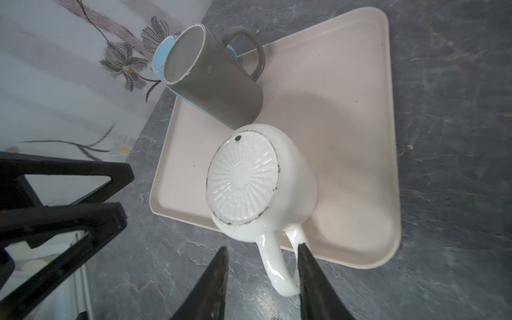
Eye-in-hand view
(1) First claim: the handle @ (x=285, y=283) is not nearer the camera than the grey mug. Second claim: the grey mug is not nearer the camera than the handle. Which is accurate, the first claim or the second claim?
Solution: the second claim
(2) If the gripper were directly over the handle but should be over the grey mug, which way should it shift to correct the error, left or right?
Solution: left
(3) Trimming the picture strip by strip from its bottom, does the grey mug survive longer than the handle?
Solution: yes
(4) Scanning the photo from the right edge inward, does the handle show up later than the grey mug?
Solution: no
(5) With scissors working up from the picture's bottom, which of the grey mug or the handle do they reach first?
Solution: the handle
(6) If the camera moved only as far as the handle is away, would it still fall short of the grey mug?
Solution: yes
